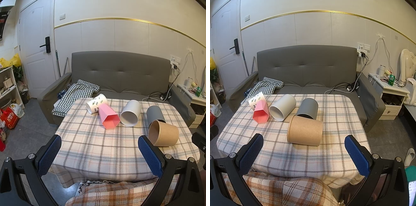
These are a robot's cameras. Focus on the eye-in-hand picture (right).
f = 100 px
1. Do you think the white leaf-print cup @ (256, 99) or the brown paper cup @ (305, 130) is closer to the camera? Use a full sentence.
Depth-wise, of the white leaf-print cup @ (256, 99) and the brown paper cup @ (305, 130), the nearer is the brown paper cup.
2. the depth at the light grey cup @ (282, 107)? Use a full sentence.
The distance between the camera and the light grey cup @ (282, 107) comes out to 13.1 inches.
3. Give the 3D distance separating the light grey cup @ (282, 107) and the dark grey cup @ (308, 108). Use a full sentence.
The segment joining the light grey cup @ (282, 107) and the dark grey cup @ (308, 108) has a length of 3.6 inches.
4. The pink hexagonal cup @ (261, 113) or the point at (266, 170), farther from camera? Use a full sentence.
Of the pair the pink hexagonal cup @ (261, 113) and the point at (266, 170), the one farther out is the pink hexagonal cup @ (261, 113).
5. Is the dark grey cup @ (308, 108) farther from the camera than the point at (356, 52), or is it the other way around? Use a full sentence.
Ranking the dark grey cup @ (308, 108) and the point at (356, 52) by depth, the farther comes out as the point at (356, 52).
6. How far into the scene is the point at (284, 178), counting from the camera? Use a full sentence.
Along the camera's viewing axis, the point at (284, 178) is 7.6 inches out.
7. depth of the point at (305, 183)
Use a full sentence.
From the viewpoint of this photo, the point at (305, 183) is 6.4 inches away.
